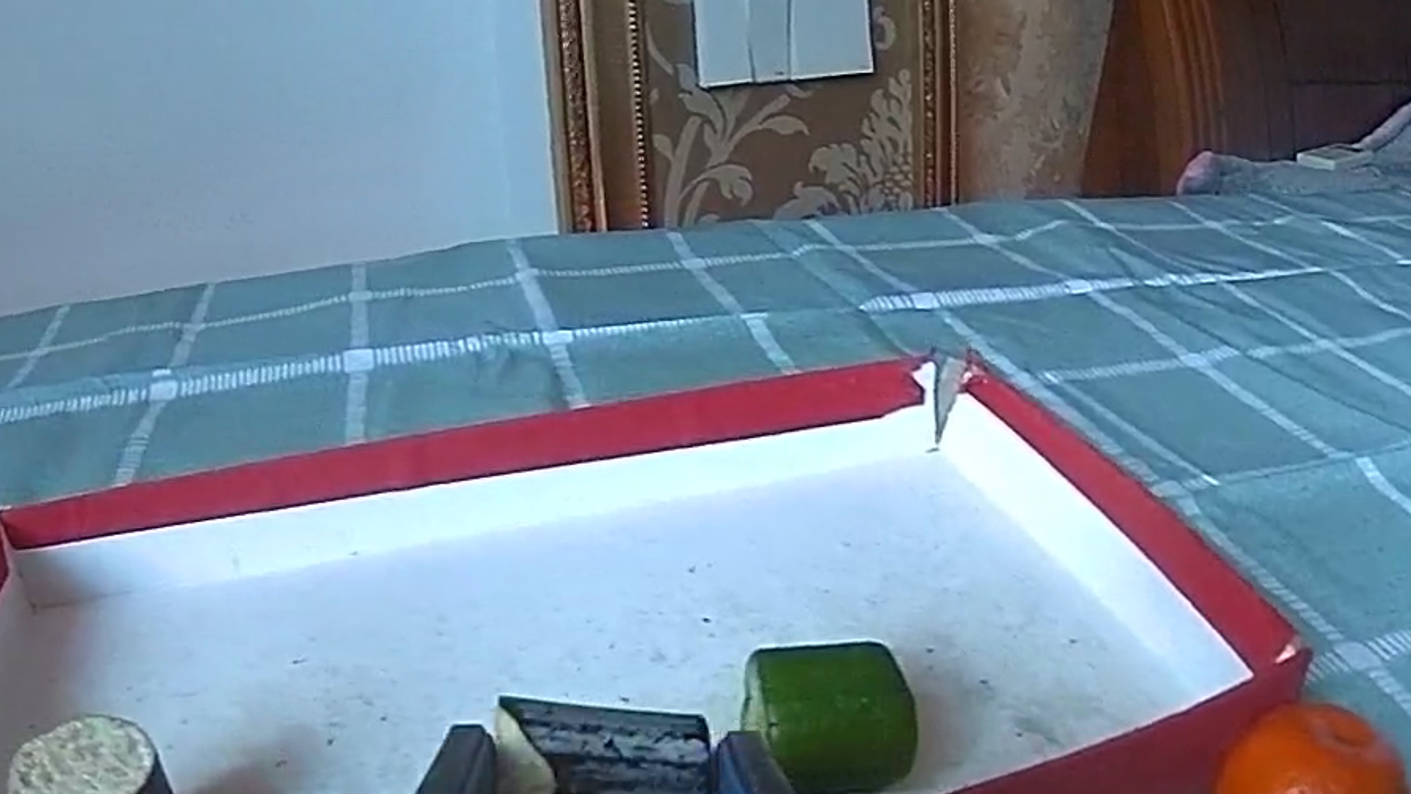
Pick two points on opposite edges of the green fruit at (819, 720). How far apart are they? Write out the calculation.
Actual size ≈ 3.6 cm
Endpoints: (742, 726), (916, 714)
Size in the image = √((916 - 742)² + (726 - 714)²) = 174 px
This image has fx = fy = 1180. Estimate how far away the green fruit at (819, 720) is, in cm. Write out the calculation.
Depth = focal length · actual size / size in the image = 1180 · 3.6 / 174 = 24.4 cm
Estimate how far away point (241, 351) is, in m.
0.534
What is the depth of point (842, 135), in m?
0.957
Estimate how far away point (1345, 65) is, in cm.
117.7
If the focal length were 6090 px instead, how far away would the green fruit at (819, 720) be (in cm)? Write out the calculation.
Depth = focal length · actual size / size in the image = 6090 · 3.6 / 174 = 126.0 cm
